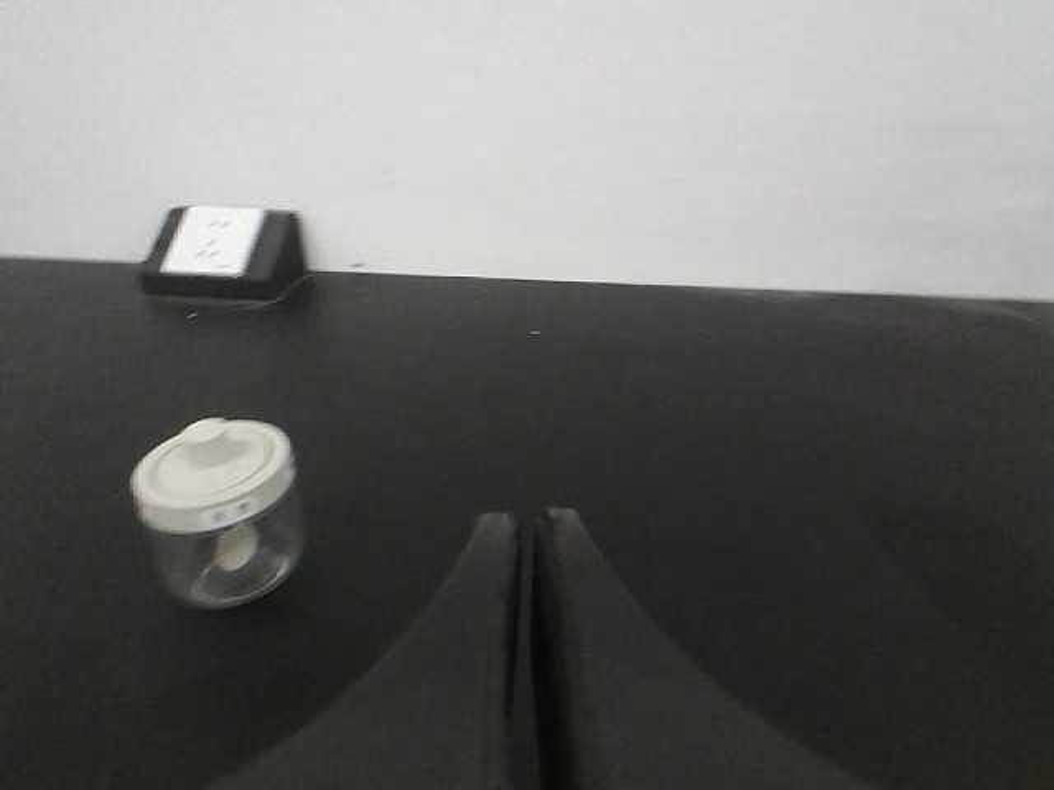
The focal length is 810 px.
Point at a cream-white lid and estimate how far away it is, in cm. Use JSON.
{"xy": [221, 473], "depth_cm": 43.4}
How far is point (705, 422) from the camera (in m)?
0.623
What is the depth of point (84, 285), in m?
0.897
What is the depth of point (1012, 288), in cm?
81.1
